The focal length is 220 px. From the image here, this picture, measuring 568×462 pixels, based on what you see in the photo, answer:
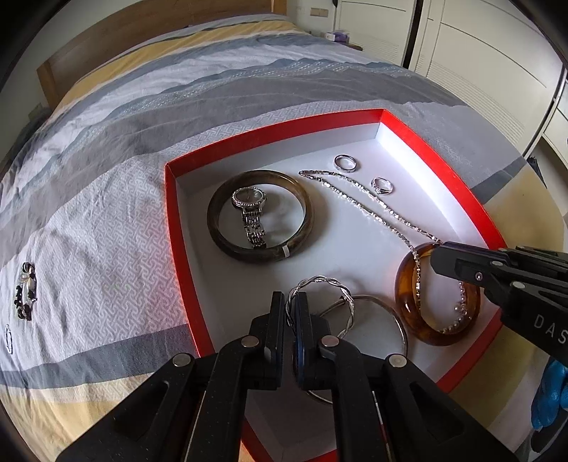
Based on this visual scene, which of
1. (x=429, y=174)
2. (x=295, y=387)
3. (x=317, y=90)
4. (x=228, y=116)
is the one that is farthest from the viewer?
(x=317, y=90)

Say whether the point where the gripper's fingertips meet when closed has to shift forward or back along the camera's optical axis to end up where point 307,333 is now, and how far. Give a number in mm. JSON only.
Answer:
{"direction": "back", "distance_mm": 48}

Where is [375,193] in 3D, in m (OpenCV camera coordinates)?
(0.071, -0.039, 0.167)

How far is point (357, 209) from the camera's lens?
15.9 centimetres

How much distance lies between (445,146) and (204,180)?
283 mm

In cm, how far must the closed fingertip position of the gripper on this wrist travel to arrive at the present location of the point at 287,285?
0.9

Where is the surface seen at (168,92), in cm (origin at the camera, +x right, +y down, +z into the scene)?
(-22.4, -27.7, 29.0)

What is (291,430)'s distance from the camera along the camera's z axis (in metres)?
0.087

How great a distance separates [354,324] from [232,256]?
8.6cm

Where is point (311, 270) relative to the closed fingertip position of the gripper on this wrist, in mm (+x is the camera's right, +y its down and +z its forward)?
(14, -17, 5)

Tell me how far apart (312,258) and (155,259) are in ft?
0.355

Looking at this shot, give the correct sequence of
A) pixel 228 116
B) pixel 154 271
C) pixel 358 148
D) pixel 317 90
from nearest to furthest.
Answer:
1. pixel 154 271
2. pixel 358 148
3. pixel 228 116
4. pixel 317 90

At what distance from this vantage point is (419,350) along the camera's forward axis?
109mm

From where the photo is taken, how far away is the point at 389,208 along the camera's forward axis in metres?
0.160

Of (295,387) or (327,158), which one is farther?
(327,158)

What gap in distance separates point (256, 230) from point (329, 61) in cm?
49.6

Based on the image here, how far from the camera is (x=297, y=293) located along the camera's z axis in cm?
11.5

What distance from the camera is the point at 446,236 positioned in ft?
0.486

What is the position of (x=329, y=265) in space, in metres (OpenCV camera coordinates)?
(0.026, 0.015, 0.137)

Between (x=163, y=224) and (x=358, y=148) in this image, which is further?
(x=358, y=148)

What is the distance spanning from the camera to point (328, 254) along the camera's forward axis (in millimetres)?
141

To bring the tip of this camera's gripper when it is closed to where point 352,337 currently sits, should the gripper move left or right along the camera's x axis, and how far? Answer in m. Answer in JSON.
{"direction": "right", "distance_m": 0.037}

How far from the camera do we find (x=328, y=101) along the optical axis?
0.234 metres

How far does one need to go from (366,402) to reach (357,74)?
482mm

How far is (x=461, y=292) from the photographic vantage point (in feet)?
0.407

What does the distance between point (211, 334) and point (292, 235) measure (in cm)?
8.0
